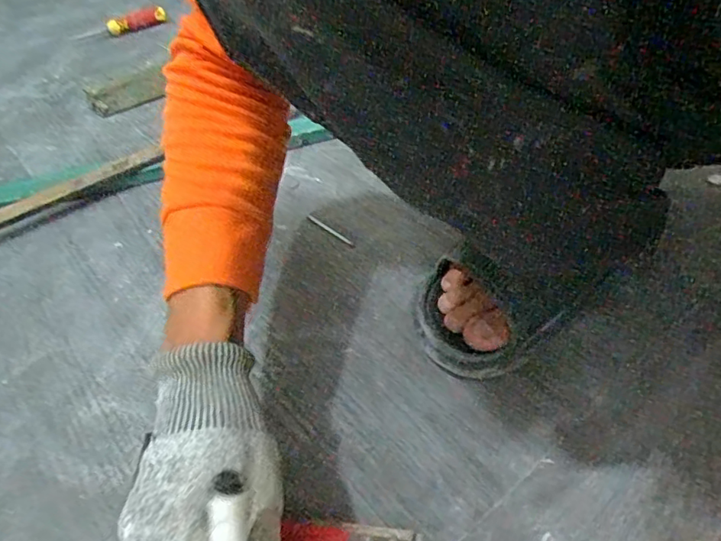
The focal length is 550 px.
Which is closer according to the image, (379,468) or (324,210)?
(379,468)

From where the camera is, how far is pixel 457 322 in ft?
1.50

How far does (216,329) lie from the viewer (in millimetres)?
336

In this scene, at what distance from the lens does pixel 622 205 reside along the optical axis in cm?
47.4

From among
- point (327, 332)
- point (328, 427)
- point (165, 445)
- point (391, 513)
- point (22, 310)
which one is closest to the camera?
point (165, 445)

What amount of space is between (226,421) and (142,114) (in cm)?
64.7

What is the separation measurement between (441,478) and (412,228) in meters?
0.27

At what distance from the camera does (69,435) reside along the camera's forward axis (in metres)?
0.45

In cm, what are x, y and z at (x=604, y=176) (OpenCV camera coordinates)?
(21.4, -8.2, 47.5)

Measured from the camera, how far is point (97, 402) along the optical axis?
46.4 centimetres

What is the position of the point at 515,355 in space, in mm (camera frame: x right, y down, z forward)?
(126, 69, 441)

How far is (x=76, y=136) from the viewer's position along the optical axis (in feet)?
2.56

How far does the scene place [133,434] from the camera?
43.8cm

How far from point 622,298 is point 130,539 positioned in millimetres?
400

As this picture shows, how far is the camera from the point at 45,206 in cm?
62.7

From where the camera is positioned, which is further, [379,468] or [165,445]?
[379,468]

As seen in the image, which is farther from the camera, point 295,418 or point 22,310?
point 22,310

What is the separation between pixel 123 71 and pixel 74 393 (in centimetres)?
65.4

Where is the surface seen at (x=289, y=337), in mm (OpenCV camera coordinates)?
(-64, 61, 497)

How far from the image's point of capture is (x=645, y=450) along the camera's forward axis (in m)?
0.39

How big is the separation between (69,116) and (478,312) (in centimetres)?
70.5

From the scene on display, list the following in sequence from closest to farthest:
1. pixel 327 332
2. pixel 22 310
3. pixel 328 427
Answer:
pixel 328 427 → pixel 327 332 → pixel 22 310

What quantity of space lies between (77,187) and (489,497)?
56.3 cm
